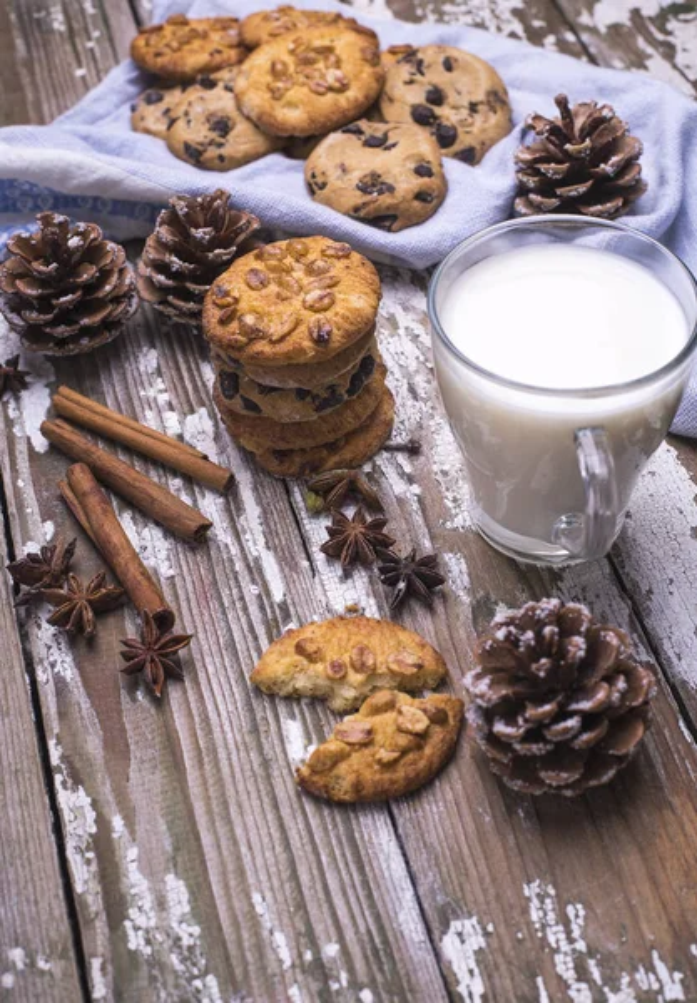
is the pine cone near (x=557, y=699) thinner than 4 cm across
No.
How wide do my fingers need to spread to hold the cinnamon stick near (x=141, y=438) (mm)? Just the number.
10
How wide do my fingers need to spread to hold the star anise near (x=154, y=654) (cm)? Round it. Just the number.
3
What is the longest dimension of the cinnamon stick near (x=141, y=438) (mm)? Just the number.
72
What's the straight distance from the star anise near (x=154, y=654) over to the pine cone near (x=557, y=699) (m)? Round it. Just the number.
0.14
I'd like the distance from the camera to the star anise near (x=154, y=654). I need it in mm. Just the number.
571
